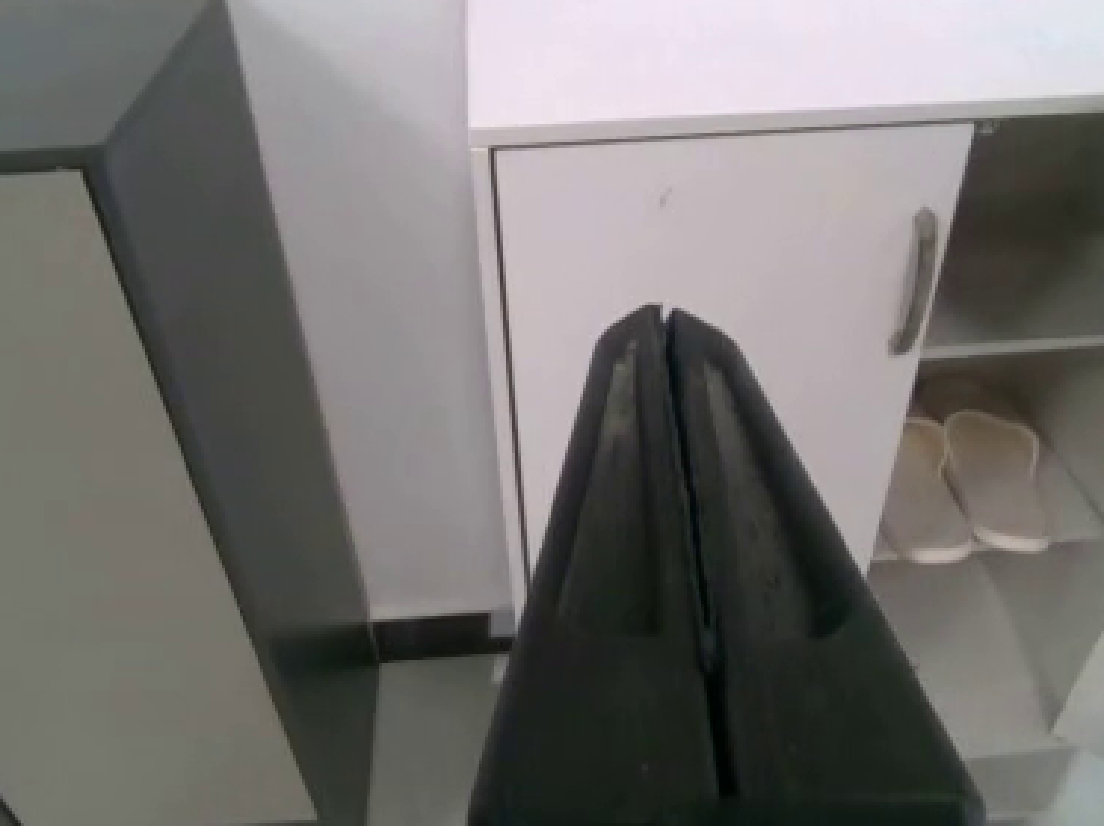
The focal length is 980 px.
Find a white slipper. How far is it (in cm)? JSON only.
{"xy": [993, 445], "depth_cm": 74.9}
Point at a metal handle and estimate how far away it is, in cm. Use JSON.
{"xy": [921, 267], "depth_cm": 46.2}
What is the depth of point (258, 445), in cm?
59.8
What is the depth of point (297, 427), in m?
0.702
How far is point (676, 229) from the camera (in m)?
0.436
